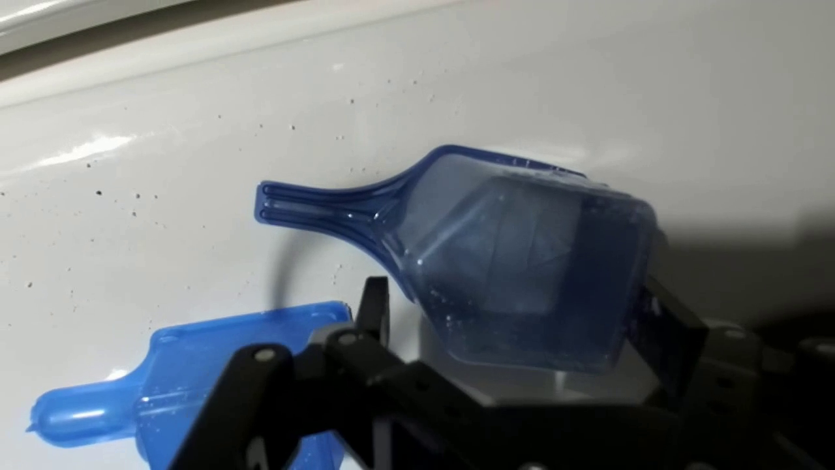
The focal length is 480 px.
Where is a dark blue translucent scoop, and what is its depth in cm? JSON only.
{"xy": [522, 241], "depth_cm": 12.5}
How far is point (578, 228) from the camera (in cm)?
12.6
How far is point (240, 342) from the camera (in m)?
0.182
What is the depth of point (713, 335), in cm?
11.9
